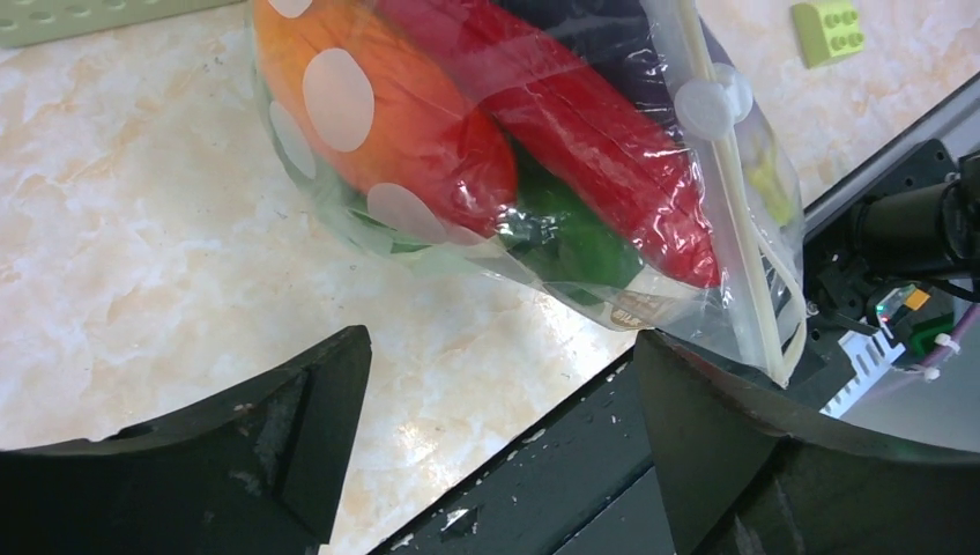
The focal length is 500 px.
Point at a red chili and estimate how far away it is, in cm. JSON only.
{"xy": [617, 158], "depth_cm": 12.9}
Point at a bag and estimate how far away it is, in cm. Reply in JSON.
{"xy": [525, 139], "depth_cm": 13.0}
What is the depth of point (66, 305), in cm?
24.0
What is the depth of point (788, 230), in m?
0.161
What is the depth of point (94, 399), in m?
0.241
